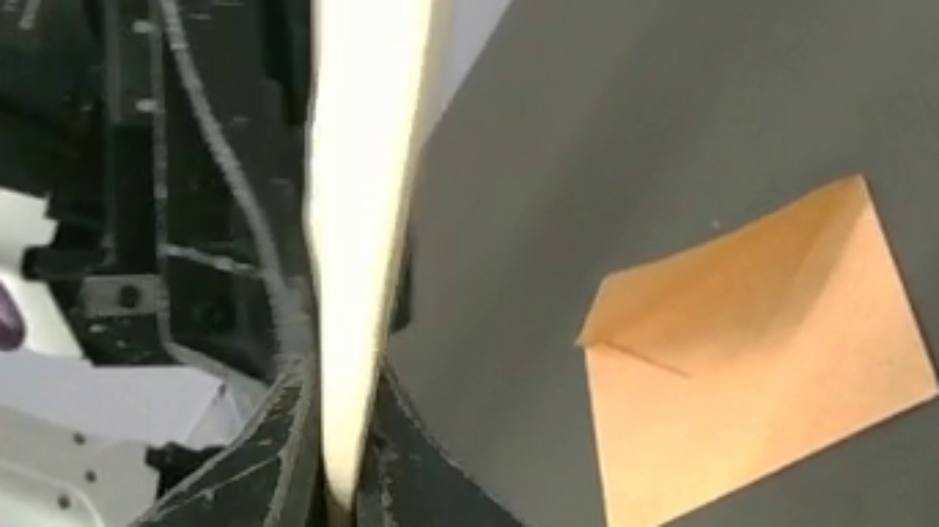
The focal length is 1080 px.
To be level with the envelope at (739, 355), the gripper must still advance 17.8 centimeters.
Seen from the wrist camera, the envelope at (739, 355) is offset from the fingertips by 16.8 centimeters to the right.
